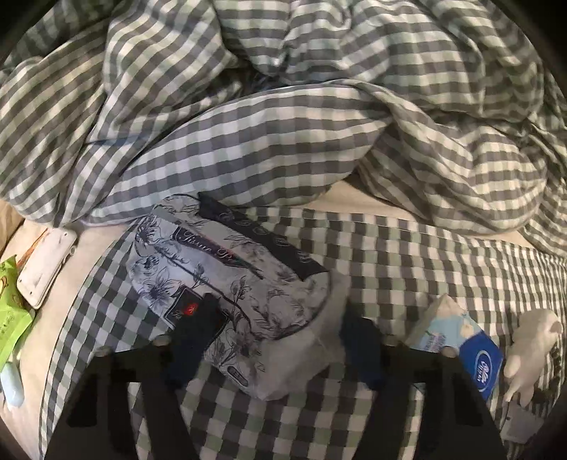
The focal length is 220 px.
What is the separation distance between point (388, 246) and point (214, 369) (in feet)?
0.457

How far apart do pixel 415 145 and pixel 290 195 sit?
4.01 inches

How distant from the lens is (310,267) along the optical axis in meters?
0.107

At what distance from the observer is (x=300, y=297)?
0.326 feet

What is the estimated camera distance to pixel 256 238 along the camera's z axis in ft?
0.375

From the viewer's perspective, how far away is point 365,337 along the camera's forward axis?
8.0cm

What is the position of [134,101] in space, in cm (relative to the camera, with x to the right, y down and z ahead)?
(-10.4, -10.5, 11.1)

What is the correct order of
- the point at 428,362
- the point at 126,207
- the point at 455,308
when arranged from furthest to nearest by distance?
the point at 126,207 > the point at 455,308 > the point at 428,362

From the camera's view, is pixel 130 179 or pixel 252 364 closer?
pixel 252 364

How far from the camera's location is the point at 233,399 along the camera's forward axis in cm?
9.4

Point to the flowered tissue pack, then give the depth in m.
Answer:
(226, 283), 0.103 m

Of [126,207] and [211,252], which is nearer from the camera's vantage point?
[211,252]

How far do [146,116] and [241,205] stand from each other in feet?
0.356

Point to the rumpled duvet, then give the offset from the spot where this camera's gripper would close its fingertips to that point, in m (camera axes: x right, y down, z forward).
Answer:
(283,124), offset (0.006, -0.112, -0.002)

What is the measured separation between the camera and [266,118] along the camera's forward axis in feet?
0.420

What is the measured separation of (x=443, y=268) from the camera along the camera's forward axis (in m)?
0.127

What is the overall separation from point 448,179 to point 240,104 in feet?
0.526

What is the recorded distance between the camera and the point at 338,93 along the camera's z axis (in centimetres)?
12.1

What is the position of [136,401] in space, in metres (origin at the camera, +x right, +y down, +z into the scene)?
(-0.082, 0.094, 0.084)
